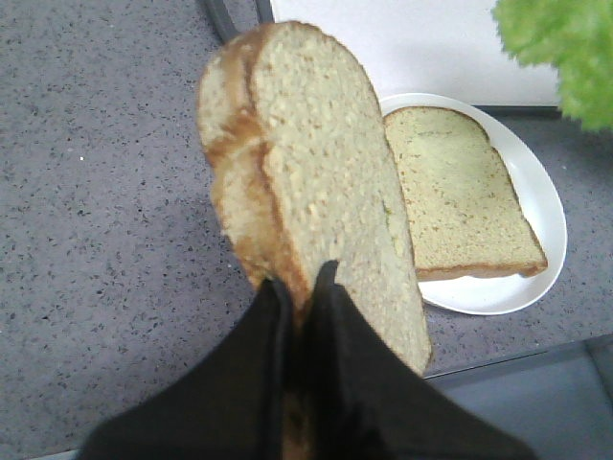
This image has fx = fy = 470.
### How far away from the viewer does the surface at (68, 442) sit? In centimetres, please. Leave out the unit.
23

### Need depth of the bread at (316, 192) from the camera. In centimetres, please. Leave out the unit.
13

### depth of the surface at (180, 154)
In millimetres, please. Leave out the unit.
323

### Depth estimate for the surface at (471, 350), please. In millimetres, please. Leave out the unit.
310

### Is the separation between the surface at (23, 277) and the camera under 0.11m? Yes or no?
No.

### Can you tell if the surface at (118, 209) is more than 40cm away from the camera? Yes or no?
No.

